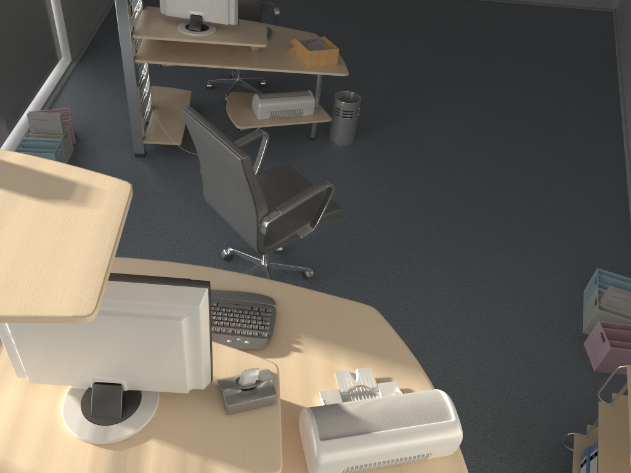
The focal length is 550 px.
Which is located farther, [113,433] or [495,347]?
[495,347]

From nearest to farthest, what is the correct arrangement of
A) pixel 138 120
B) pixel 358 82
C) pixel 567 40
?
pixel 138 120 → pixel 358 82 → pixel 567 40

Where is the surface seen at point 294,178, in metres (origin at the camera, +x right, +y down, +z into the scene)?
(-0.12, -0.32, 2.98)

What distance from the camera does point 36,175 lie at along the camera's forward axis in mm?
1240

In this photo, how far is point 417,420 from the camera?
154 centimetres

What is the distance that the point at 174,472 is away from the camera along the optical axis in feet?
4.41

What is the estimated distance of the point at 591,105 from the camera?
5.48 m

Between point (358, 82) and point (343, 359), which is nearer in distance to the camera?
point (343, 359)

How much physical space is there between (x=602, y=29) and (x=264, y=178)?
21.8ft

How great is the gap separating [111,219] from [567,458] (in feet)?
7.54

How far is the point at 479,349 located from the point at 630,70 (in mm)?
4495

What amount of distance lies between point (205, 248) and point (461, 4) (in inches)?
241

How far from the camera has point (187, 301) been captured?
4.12ft

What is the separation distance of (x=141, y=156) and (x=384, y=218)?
1.80 meters

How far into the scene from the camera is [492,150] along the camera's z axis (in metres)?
4.56

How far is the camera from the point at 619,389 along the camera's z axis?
2.80m

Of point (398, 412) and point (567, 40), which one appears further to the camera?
point (567, 40)

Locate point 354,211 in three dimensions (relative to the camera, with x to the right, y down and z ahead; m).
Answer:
(0.26, -0.17, 3.72)

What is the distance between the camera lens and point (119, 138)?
411 cm

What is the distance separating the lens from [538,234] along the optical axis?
3.74 metres

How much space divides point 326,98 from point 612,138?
2.61 meters

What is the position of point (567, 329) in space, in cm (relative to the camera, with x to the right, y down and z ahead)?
(142, 52, 308)

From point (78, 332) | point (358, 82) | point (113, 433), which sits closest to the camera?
point (78, 332)
